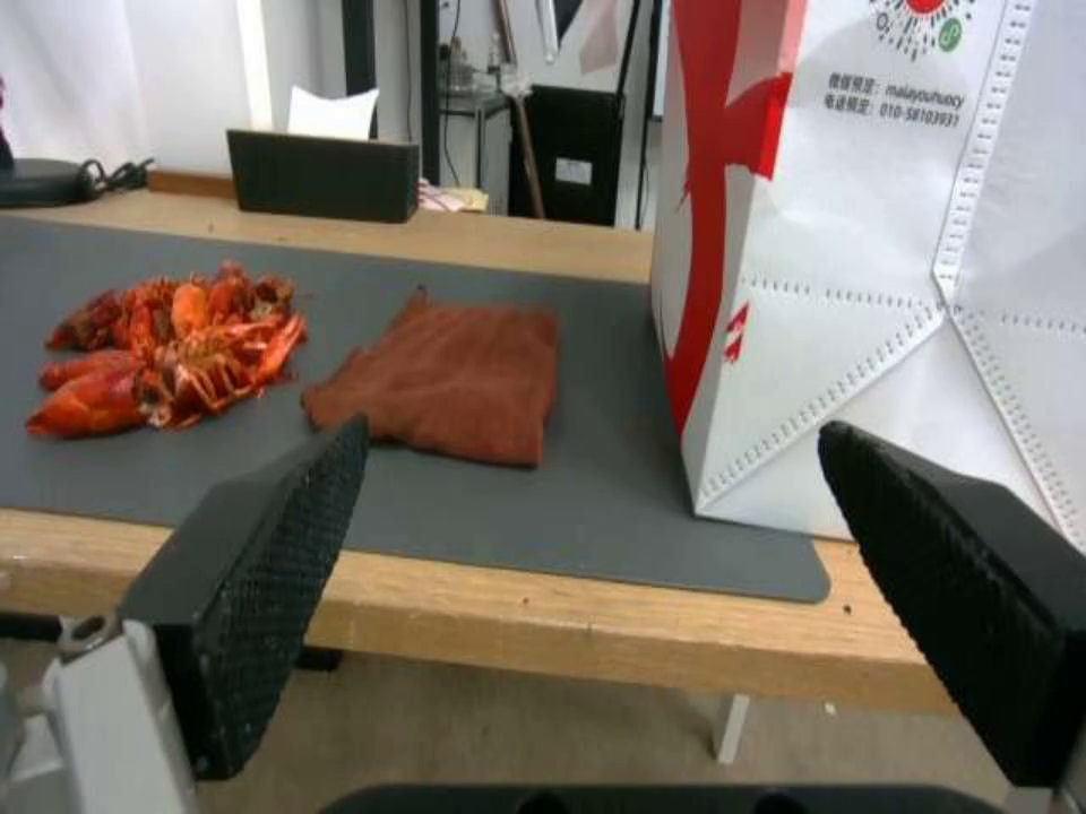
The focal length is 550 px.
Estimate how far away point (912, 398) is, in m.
0.262
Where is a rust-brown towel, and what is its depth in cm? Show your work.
Pixel: (458, 380)
Edges: (348, 357), (555, 392)
Apparent size = sqrt((555 - 348)^2 + (392 - 357)^2) = 210 px
Physical size ≈ 14.4 cm
Distance from the camera = focal length * physical size / apparent size = 550 * 14.4 / 210 = 37.7 cm
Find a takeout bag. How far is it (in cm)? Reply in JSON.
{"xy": [869, 256], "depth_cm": 24.3}
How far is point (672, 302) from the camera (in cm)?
35.6
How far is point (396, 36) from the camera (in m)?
1.109
